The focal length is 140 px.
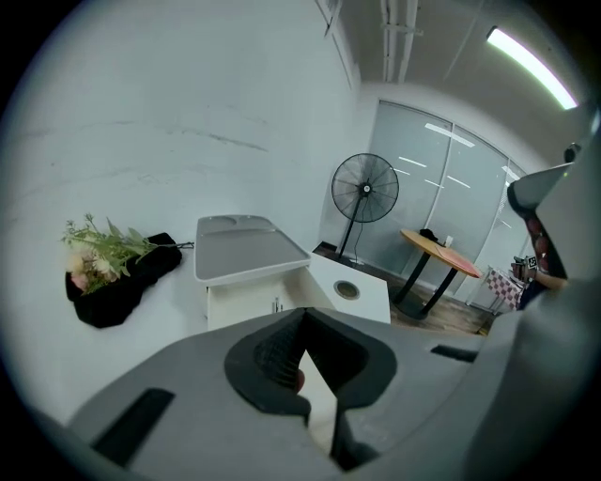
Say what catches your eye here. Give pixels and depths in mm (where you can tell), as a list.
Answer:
- standing fan (365,193): 1559 mm
- round table (441,254)
- box (254,296): 239 mm

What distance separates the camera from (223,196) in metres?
0.468

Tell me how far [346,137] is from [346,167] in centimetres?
45.8

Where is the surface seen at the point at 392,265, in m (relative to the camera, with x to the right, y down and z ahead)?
(1.462, 0.411, 2.046)

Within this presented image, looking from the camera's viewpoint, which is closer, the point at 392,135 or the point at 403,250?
the point at 392,135

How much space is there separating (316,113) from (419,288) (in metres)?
2.591

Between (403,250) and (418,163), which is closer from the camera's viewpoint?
(418,163)

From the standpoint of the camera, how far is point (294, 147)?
736 millimetres

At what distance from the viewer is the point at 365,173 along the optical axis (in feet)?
4.926

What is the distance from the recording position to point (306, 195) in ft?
3.758

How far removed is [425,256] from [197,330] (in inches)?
67.93

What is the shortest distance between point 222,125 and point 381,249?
7.642ft

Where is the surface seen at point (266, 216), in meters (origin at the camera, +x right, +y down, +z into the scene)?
(-0.189, -0.127, 0.750)

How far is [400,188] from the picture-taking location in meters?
1.662

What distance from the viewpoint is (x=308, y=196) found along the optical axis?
3.881 ft

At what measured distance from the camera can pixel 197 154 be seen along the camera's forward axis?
0.324 meters

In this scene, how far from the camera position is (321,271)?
0.387 m

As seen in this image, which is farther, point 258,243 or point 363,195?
point 363,195
